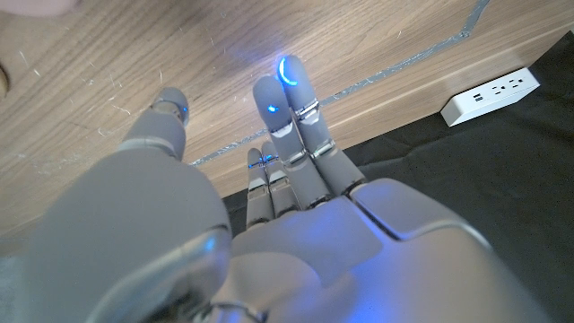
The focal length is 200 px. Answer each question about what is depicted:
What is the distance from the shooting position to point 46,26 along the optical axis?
15.0 cm

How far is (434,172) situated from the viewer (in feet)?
1.559

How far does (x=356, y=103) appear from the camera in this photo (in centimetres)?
35.9

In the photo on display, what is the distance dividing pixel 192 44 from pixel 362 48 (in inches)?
7.73

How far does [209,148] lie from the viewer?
36.5cm

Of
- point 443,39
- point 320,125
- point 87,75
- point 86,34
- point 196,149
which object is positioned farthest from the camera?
point 196,149

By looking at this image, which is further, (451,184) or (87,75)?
(451,184)

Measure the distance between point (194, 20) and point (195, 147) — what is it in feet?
0.693

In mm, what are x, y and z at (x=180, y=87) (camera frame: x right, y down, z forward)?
(-116, -82, 229)

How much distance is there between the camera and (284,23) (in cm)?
19.5

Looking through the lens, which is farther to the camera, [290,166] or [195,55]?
[195,55]

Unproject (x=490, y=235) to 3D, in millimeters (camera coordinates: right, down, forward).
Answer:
(427, 131, 413)

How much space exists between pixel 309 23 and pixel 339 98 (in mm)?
149

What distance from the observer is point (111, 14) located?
153 mm

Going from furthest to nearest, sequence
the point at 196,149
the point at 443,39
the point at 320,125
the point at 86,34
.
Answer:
the point at 196,149 → the point at 443,39 → the point at 86,34 → the point at 320,125

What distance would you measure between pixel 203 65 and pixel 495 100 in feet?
1.834

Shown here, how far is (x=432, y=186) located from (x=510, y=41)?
0.271m

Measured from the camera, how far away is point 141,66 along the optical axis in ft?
0.643

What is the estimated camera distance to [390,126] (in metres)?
0.496

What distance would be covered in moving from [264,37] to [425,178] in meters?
0.477

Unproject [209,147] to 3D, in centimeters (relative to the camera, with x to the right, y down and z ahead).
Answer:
(-13.2, -3.1, 36.2)

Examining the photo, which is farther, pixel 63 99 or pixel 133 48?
pixel 63 99

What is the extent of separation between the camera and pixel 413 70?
0.318 m
